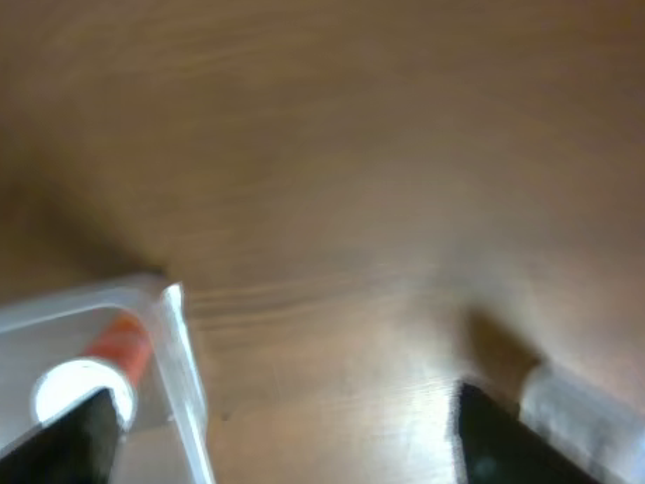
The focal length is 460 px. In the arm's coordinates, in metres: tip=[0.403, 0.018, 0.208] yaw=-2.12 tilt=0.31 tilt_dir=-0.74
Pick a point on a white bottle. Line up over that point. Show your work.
White bottle: at (591, 428)
Going straight down, the gripper lands at: (250, 256)
Error right in the picture ≈ 0.203 m
Error up in the picture ≈ -0.094 m
Picture right, in the arm's axes = (cos(yaw), sin(yaw)) = (cos(-2.12), sin(-2.12)) = (-0.522, -0.853)
Picture up, in the arm's axes = (-sin(yaw), cos(yaw)) = (0.853, -0.522)
Move = error right × picture right + error up × picture up = 0.203 × (-0.522, -0.853) + (-0.094) × (0.853, -0.522) = (-0.186, -0.124) m
New position = tip + move = (0.403, 0.018) + (-0.186, -0.124) = (0.217, -0.106) m
Length of the move = √((-0.186)² + (-0.124)²) = 0.224 m
Lined up before the move (within 0.02 m)? 0.224 ≥ 0.02, so no
